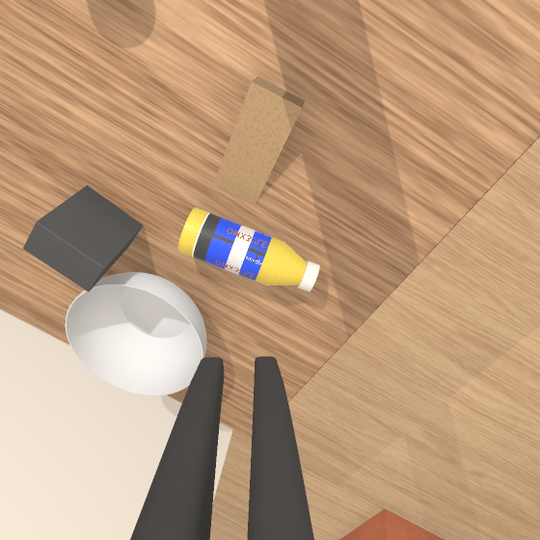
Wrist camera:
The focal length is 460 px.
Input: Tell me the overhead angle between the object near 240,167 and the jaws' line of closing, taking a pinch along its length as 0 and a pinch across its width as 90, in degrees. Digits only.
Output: 65
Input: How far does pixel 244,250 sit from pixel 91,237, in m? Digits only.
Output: 0.15
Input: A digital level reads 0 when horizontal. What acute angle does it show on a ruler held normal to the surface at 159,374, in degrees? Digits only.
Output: 20
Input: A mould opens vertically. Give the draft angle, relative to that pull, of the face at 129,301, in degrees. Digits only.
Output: 90
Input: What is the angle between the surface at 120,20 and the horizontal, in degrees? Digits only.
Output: 0
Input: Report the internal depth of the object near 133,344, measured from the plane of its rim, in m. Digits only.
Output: 0.06
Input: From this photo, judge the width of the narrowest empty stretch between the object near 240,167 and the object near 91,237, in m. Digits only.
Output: 0.10
